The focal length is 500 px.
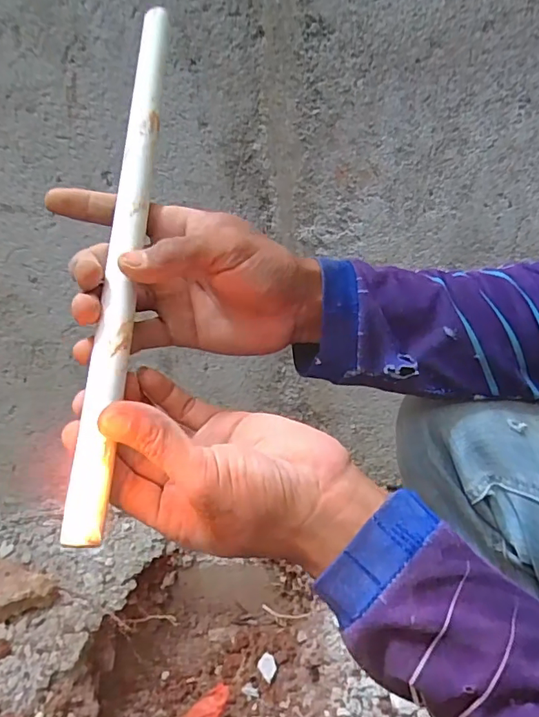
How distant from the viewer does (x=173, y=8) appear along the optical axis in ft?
2.000

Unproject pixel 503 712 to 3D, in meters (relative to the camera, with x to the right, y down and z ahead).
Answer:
(0.099, 0.149, 0.214)

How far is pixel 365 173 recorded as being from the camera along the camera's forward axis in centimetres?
69.1

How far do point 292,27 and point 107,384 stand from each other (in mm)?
586

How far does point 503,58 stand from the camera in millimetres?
631

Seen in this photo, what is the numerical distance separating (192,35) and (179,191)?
196mm

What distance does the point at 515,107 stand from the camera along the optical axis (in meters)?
0.650

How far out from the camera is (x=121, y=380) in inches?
10.57

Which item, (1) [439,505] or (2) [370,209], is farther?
(2) [370,209]

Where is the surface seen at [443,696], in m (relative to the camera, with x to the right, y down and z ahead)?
(0.076, 0.146, 0.220)

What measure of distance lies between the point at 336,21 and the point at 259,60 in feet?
0.358

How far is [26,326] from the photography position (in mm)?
765

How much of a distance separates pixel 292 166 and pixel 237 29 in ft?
0.601

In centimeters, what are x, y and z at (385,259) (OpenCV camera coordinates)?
(17.3, -14.8, 72.9)

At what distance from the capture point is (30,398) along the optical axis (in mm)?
807

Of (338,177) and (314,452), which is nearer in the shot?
(314,452)

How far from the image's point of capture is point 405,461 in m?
0.419

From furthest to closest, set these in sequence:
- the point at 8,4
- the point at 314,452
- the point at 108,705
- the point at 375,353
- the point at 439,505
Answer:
the point at 108,705 > the point at 8,4 > the point at 439,505 > the point at 375,353 > the point at 314,452

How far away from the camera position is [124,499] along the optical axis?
0.278m

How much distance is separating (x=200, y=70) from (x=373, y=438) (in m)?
0.610

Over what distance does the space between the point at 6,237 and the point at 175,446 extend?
24.36 inches

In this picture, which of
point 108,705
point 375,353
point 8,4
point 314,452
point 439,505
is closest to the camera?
point 314,452
